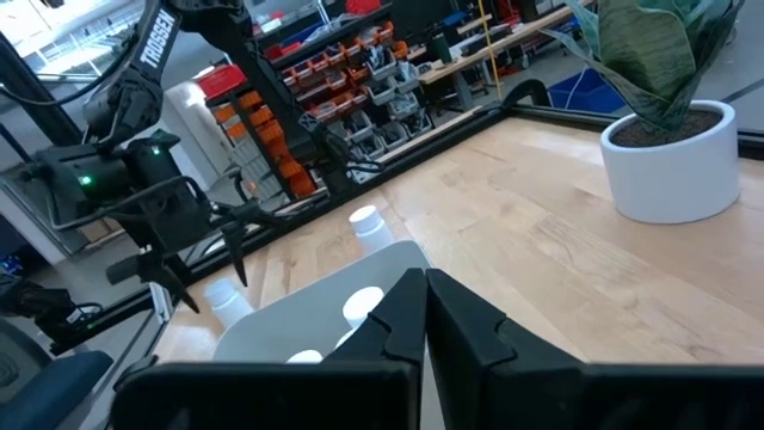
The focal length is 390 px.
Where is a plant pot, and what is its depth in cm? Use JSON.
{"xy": [675, 179], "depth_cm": 30.7}
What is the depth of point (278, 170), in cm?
298.3
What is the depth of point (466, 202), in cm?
53.9
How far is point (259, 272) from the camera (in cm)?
65.3
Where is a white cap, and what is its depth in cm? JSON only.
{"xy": [364, 300], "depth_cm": 30.1}
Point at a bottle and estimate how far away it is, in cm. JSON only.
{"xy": [373, 232], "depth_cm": 46.6}
